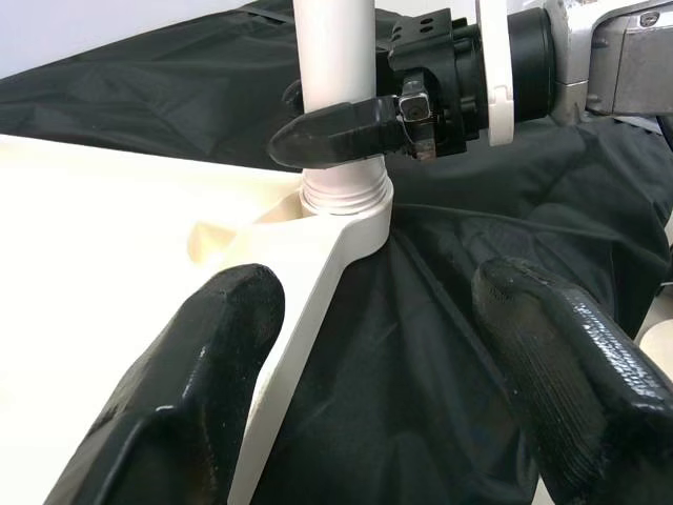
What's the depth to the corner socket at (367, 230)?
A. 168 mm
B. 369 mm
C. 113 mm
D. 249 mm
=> D. 249 mm
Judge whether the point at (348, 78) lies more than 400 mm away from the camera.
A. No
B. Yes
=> A. No
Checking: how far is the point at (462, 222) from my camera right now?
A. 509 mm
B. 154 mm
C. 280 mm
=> C. 280 mm
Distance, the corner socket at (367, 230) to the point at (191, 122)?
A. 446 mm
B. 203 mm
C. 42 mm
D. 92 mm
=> B. 203 mm
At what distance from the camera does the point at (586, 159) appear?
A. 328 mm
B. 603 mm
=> A. 328 mm
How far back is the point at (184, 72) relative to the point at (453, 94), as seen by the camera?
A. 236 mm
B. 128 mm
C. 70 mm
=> A. 236 mm
